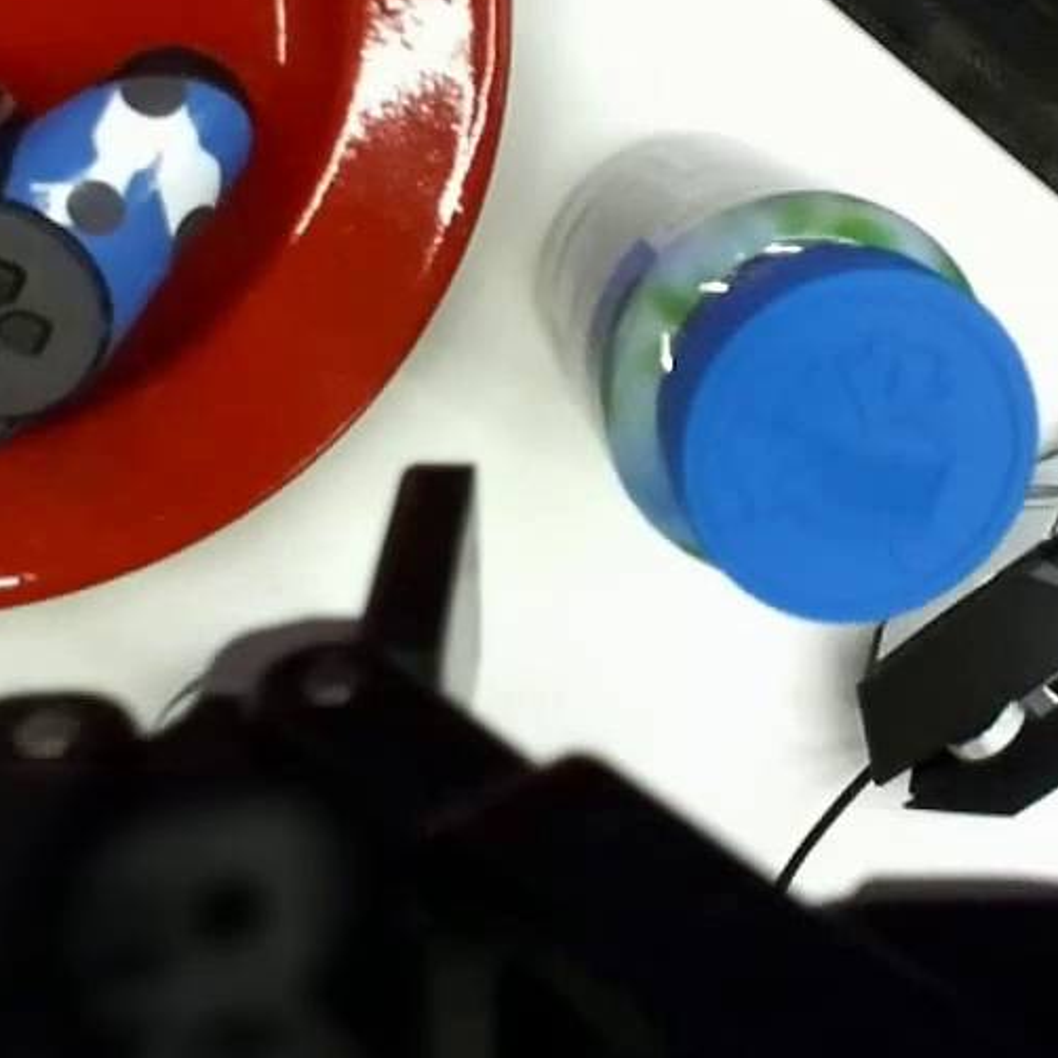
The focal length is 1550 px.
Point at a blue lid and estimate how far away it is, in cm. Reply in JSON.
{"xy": [848, 420], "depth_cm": 24.5}
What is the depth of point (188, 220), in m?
0.315
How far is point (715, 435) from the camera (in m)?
0.240
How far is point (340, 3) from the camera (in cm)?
32.7
